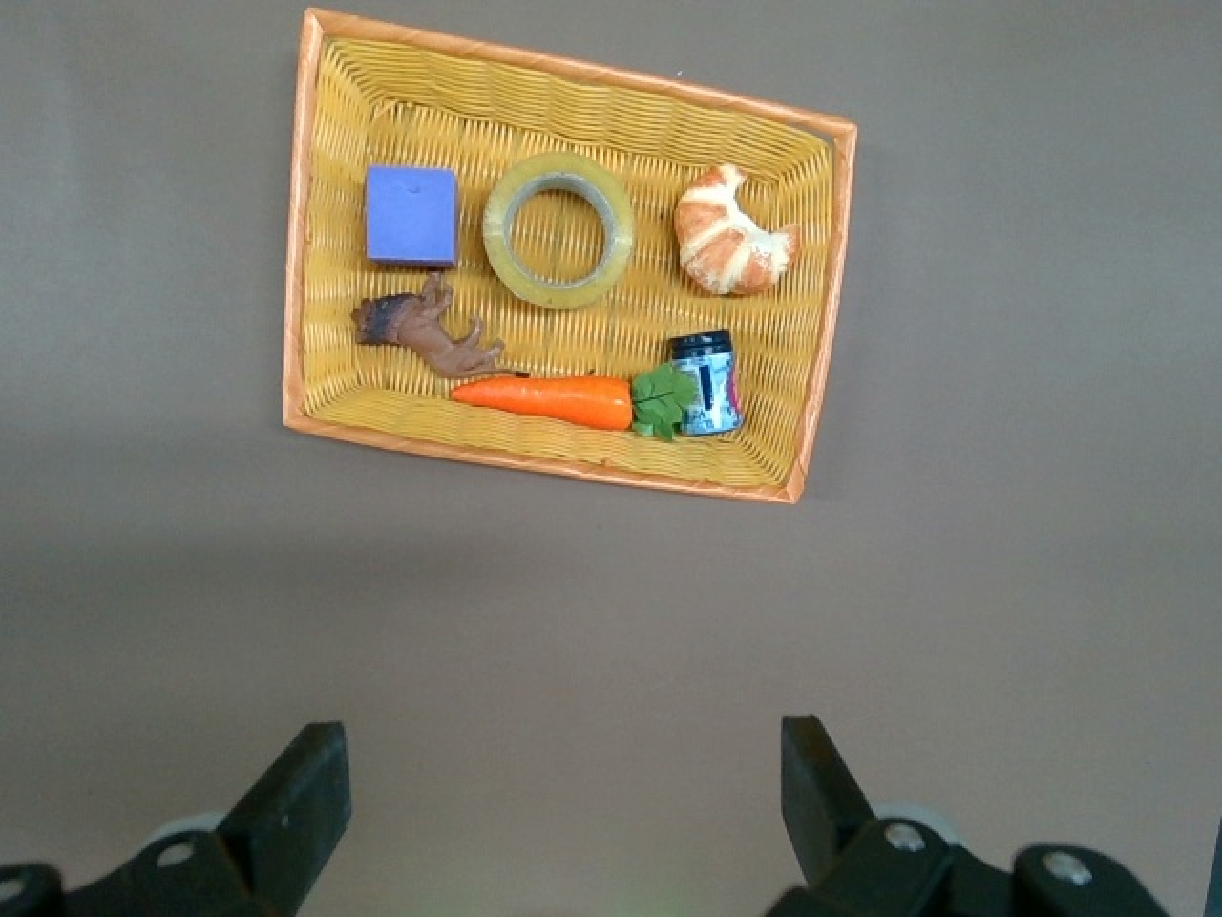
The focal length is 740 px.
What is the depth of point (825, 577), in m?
0.651
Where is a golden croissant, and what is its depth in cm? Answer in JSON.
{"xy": [728, 253], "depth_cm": 55.2}
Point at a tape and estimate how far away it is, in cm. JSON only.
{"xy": [569, 172], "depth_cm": 53.3}
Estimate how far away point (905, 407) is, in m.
0.636
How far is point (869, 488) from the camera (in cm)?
64.3
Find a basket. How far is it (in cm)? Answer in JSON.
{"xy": [388, 94], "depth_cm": 54.3}
